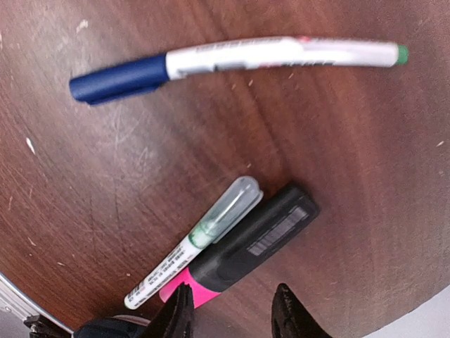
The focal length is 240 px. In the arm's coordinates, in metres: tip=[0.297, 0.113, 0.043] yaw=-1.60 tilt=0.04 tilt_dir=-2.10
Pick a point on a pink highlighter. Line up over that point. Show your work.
Pink highlighter: at (246, 246)
Where the gripper would land: (230, 258)
Error right in the image ≈ 0.008 m
Error up in the image ≈ 0.007 m
Image right, in the arm's axes = (cos(yaw), sin(yaw)) = (cos(-1.60), sin(-1.60)) = (-0.029, -1.000)
Image up, in the arm's axes = (-sin(yaw), cos(yaw)) = (1.000, -0.029)
Move = error right × image right + error up × image up = 0.008 × (-0.029, -1.000) + 0.007 × (1.000, -0.029) = (0.007, -0.008) m
Goal = tip + move = (0.297, 0.113) + (0.007, -0.008) = (0.304, 0.105) m
Length of the move = √(0.007² + (-0.008)²) = 0.011 m
Lined up before the move (within 0.02 m)? 0.011 < 0.02, so yes
